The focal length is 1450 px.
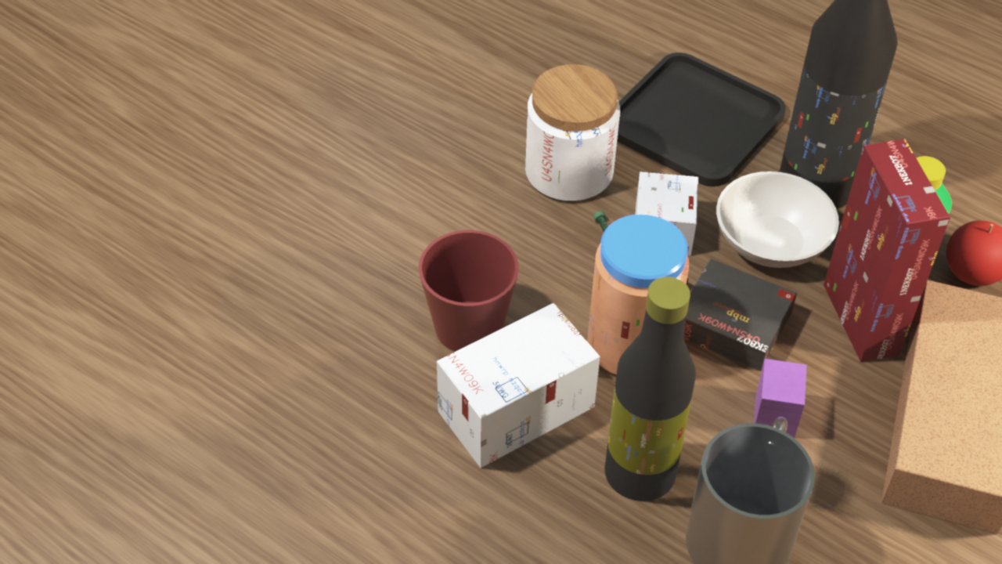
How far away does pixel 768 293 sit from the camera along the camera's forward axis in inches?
51.32

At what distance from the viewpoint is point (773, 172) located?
1.39m

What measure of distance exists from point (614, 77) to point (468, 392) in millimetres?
491

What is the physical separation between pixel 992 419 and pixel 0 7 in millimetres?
1109

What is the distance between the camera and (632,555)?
45.74 inches

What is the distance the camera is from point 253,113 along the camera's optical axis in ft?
4.88

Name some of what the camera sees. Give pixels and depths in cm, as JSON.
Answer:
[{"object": "bottle", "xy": [652, 398], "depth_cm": 108.8}, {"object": "tray", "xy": [697, 118], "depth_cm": 148.7}]

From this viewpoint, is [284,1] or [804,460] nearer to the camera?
[804,460]

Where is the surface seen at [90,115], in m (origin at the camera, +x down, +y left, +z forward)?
(-0.169, 0.418, 1.480)

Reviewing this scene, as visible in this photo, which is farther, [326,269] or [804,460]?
[326,269]

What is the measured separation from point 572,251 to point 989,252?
378 millimetres

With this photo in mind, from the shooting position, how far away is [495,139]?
57.78 inches

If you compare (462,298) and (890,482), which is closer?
(890,482)

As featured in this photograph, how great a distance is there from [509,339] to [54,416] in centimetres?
39.4

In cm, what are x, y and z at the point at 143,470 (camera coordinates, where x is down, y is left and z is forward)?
(15.6, 29.6, 120.6)

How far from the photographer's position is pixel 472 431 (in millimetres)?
1190

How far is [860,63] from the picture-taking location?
126.7 centimetres

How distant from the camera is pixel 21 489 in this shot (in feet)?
3.91
